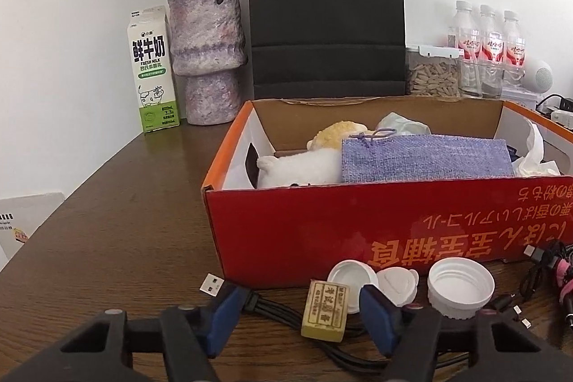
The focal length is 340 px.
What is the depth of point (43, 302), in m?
0.194
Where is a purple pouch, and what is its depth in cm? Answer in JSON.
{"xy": [424, 158], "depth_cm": 23.6}
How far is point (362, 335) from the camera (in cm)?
17.0
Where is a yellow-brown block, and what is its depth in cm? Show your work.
Location: (327, 309)
Edges: (305, 307), (347, 314)
Size in pixels = √((347 - 305)² + (314 - 307)²) = 43 px
True size ≈ 2.2 cm
Distance from the camera = focal length · true size / size in pixels = 340 · 2.2 / 43 = 17.4 cm
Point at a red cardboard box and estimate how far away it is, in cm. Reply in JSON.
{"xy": [393, 219], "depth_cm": 17.8}
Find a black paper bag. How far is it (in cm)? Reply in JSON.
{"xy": [326, 17], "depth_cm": 47.9}
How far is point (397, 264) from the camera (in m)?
0.196
